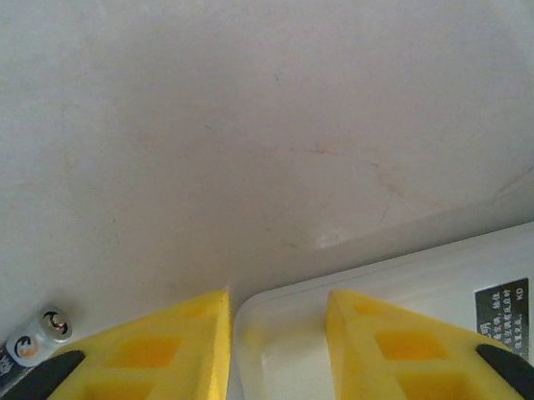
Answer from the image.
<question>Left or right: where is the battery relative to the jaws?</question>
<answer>left</answer>
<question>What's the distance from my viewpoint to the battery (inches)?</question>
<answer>3.4 in</answer>
